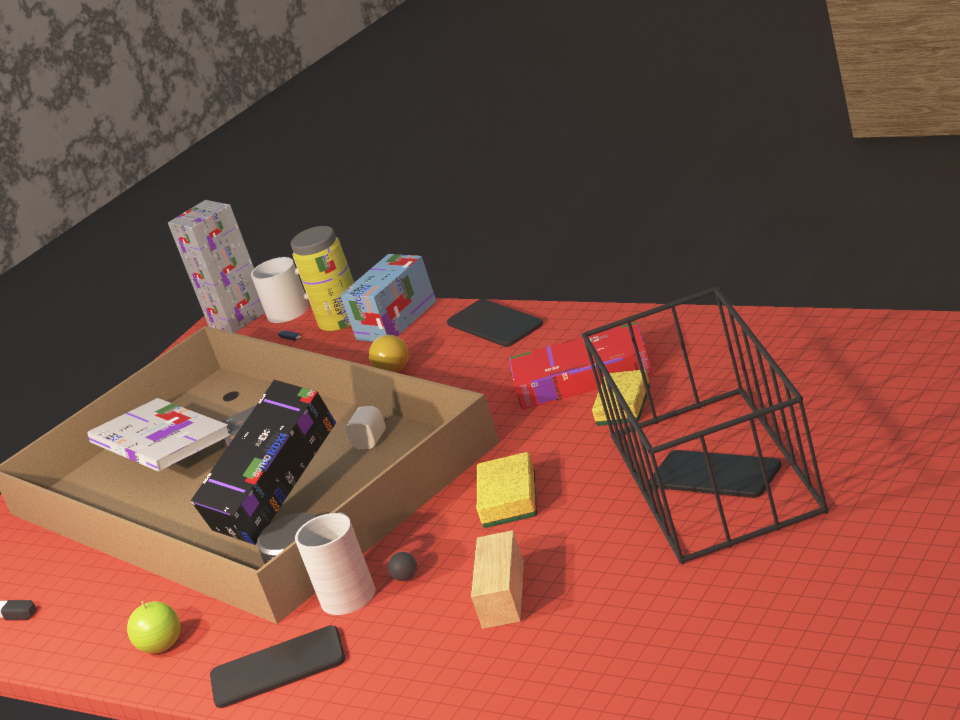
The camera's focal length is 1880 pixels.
> Could you figure out which of the phone located at (276,666) and the book located at (158,434) is farther away?
the book
> Depth of the surface at (120,390) minus depth of the surface at (752,395) in feet?
roughly 1.3 ft
> What depth would a depth sensor at the camera report for the box located at (264,461) in feet?
roughly 7.6 ft
> distance camera the surface at (248,389)
Answer in feet.
roughly 9.1 ft
> From where this photo was taken, how far away is the surface at (957,91) in feet?
roughly 13.8 ft
> Determine whether the surface at (166,380) or the surface at (401,619) is closer to the camera.
the surface at (401,619)
> what depth is the surface at (297,375) at
Answer in feet.
roughly 8.8 ft
> Tell me how far it is between the surface at (120,390) and the box located at (264,461). Answer in feet.
roughly 1.6 ft
